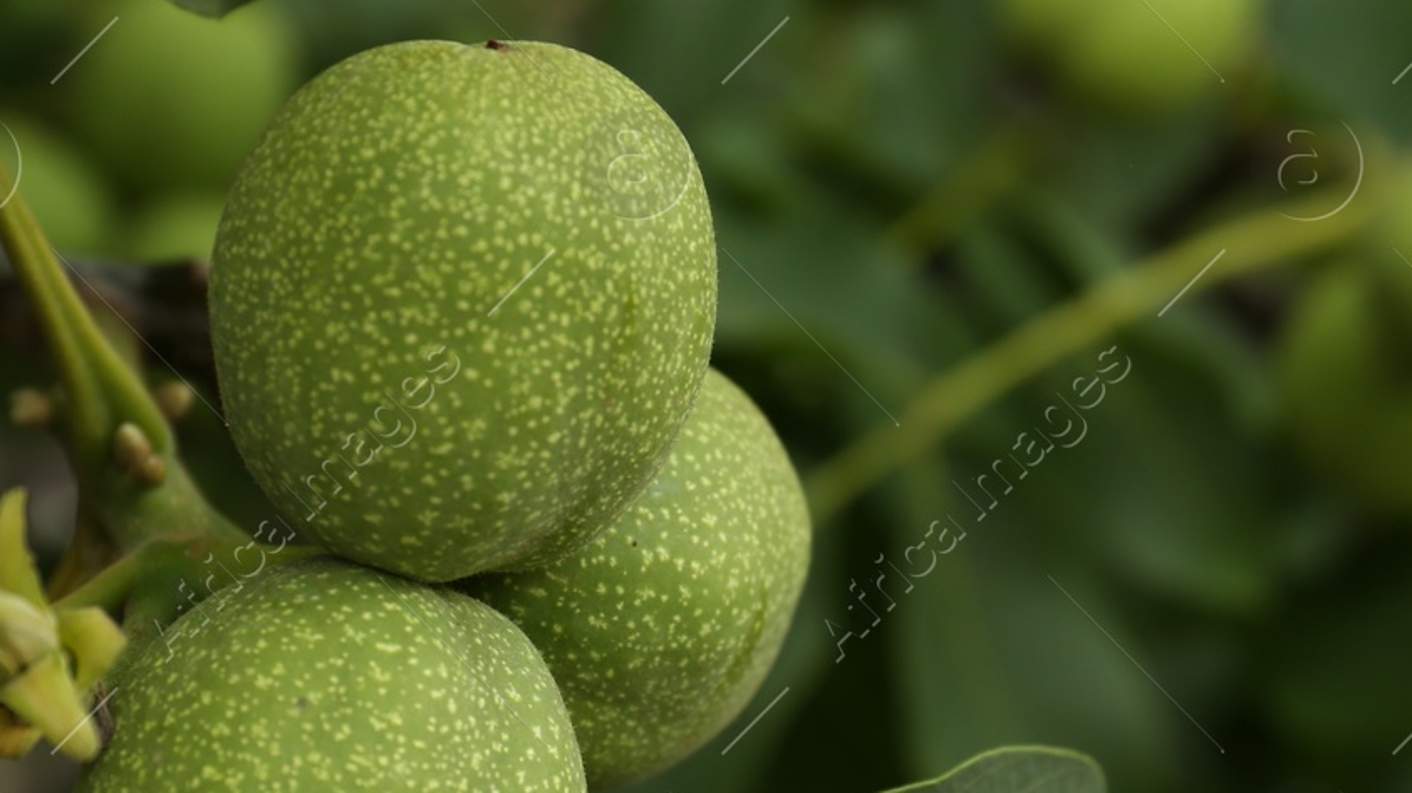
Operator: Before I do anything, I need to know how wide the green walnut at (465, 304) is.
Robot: 4.3 centimeters
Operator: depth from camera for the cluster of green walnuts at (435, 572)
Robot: 25.8 centimeters
